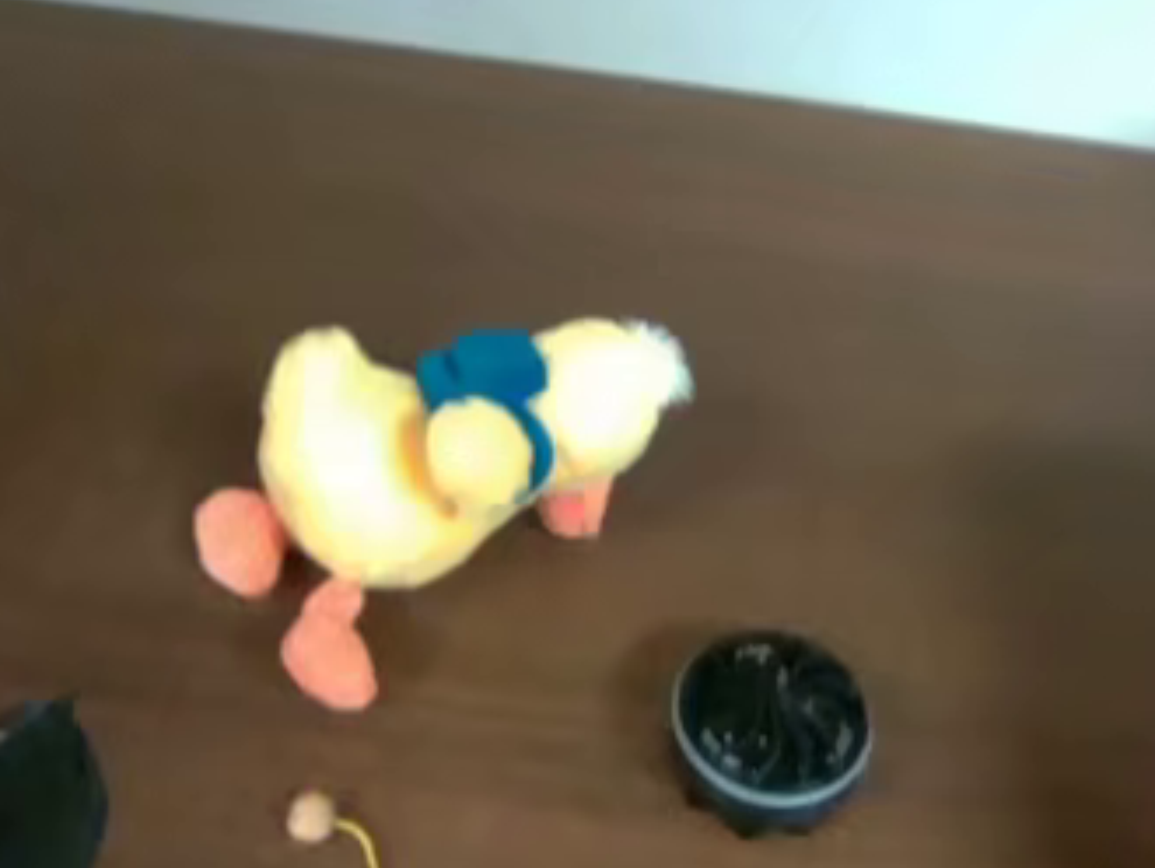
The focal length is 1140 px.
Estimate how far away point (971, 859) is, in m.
0.29
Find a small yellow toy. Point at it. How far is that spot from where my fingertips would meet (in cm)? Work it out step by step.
Where the fingertips would meet: pixel (633, 754), depth ≈ 9.5 cm
Small yellow toy: pixel (404, 456), depth ≈ 30.3 cm
Forward = object depth − fingertip depth = 30.3 − 9.5 = 20.8 cm
Right of the fingertips ≈ -6.3 cm
Down from the fingertips ≈ -0.6 cm
Straight-line distance = √(forward² + right² + down²) = √(20.8² + (-6.3)² + (-0.6)²) = 21.7 cm
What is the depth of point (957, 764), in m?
0.31
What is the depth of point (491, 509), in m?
0.30
